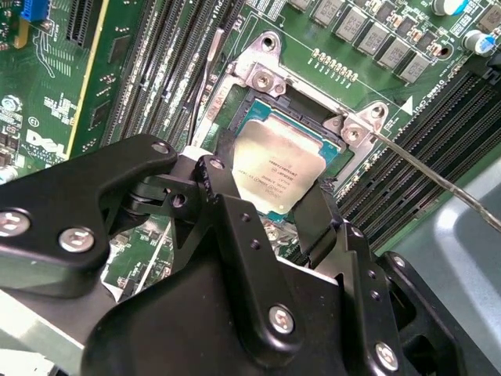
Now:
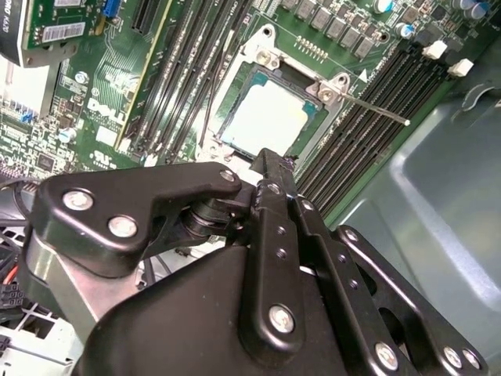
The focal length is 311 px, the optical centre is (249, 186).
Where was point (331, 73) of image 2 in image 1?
[361, 102]
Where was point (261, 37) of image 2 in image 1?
[259, 51]
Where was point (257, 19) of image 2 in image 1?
[253, 24]
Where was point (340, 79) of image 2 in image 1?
[374, 110]
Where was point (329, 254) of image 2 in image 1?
on the gripper
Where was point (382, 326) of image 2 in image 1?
on the gripper
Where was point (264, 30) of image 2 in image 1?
[265, 40]
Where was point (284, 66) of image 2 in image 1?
[293, 92]
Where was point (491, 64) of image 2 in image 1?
out of view
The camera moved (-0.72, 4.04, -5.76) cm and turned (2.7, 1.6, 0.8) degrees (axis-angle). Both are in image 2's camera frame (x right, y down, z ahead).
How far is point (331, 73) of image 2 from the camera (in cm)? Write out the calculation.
Match in image 1: (361, 102)
Lens distortion: small
With the camera's turn undone = (361, 102) rotated by (-2.7, -1.6, -0.8) degrees = (349, 117)
Shift in y = 117 − 73 = 44 px
Pixels from centre = 117 − 186 = -69 px
Depth = (focal length × move down − pixels from centre × move ahead) / shift = (311 × 4.04 − (-69) × (-5.76)) / 44 = (1256.44 − 397.44) / 44 = 859 / 44 = 19.5 cm
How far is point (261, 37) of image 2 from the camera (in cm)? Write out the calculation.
Match in image 1: (259, 51)
Lens distortion: small
With the camera's turn undone = (259, 51) rotated by (-2.7, -1.6, -0.8) degrees = (248, 68)
Shift in y = 68 − 37 = 31 px
Pixels from centre = 68 − 186 = -118 px
Depth = (focal length × move down − pixels from centre × move ahead) / shift = (311 × 4.04 − (-118) × (-5.76)) / 31 = (1256.44 − 679.68) / 31 = 576.76 / 31 = 18.6 cm
